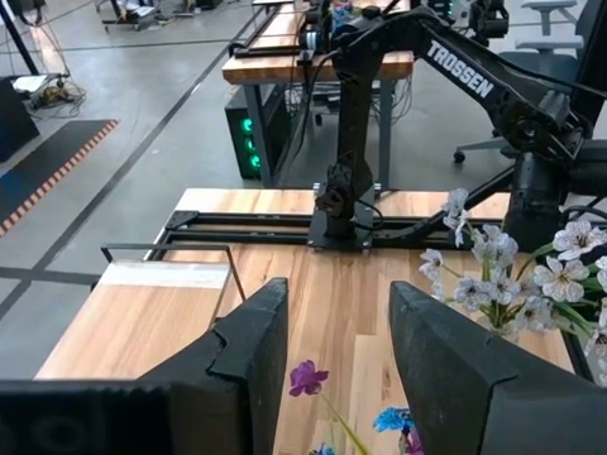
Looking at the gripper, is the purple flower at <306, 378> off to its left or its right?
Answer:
left
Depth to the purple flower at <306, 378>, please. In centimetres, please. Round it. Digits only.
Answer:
35
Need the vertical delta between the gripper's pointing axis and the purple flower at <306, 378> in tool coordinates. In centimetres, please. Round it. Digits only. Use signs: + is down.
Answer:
+19
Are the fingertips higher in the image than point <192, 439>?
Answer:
yes
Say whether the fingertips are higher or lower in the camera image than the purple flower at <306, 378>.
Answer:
higher
